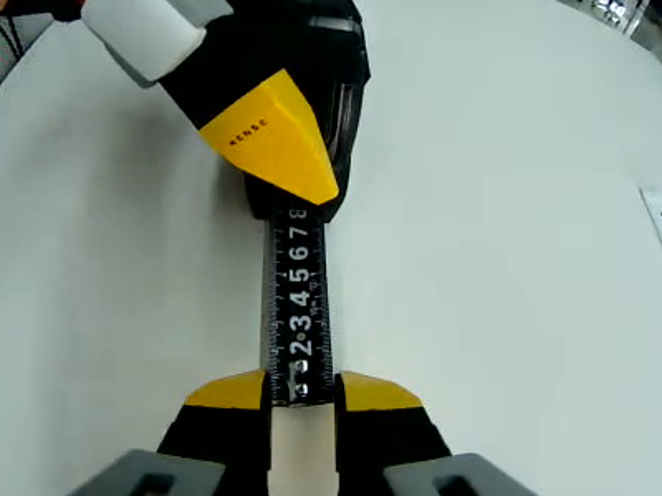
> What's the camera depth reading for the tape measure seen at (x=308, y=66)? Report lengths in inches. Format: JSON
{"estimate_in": 4.2}
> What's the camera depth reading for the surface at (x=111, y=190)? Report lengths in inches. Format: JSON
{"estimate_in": 6.2}
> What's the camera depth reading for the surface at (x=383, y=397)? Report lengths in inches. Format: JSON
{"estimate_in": 3.6}
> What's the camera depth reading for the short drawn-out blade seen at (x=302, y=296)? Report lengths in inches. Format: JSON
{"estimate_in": 5.0}
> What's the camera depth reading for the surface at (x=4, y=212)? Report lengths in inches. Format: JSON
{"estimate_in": 5.5}
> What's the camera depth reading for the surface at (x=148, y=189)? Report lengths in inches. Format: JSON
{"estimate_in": 6.3}
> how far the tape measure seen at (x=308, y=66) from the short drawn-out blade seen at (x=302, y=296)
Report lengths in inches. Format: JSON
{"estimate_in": 3.2}
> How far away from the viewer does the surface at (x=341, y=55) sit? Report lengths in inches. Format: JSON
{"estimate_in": 4.2}
